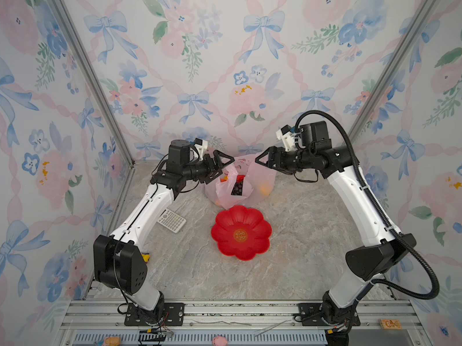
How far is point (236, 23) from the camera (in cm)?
78.6
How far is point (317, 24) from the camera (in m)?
0.783
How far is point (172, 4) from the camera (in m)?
0.738
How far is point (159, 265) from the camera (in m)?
0.869
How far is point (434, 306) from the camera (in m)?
0.696
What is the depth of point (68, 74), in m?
0.783
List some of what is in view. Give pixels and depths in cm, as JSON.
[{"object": "pink small object", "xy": [218, 340], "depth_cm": 69.3}, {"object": "small wooden tag", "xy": [387, 324], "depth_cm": 73.2}, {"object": "aluminium front rail", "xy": [388, 322], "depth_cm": 73.4}]
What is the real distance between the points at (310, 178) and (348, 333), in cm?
69.9
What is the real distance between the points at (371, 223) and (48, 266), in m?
0.894
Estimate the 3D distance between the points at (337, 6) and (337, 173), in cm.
64.6
